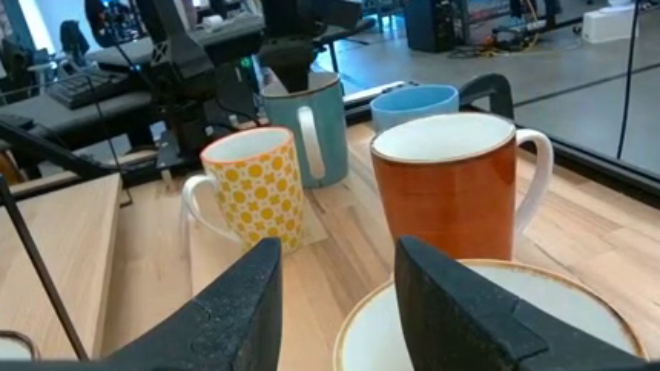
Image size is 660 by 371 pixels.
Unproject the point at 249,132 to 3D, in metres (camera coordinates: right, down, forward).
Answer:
(-0.079, -0.052, 0.483)

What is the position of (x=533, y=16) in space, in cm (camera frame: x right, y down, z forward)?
(179.7, -150.7, 446.4)

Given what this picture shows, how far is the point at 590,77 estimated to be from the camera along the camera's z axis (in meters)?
3.330

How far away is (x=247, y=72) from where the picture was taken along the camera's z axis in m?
1.212

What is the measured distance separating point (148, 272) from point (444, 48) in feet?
14.130

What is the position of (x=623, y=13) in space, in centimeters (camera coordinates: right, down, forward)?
(228.1, -134.6, 394.1)

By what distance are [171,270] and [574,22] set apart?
15.631ft

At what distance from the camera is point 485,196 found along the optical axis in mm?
319

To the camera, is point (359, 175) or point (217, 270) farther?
point (359, 175)

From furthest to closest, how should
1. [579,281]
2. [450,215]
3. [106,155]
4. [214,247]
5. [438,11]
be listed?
[438,11]
[106,155]
[214,247]
[579,281]
[450,215]

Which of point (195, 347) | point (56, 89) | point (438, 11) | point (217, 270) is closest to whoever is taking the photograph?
point (195, 347)

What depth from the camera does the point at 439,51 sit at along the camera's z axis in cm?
442.1

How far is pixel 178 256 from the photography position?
0.501m

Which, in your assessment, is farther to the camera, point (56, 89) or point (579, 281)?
point (56, 89)

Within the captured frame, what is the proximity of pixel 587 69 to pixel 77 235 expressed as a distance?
370.8 cm

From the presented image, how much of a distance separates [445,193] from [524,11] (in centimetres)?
483.5

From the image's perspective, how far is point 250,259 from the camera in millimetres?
92

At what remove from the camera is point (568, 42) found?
430.4 cm

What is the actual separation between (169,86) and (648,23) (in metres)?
4.804

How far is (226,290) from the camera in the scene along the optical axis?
0.078m

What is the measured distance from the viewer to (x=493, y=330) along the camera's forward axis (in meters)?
0.068

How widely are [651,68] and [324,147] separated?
362.9 cm
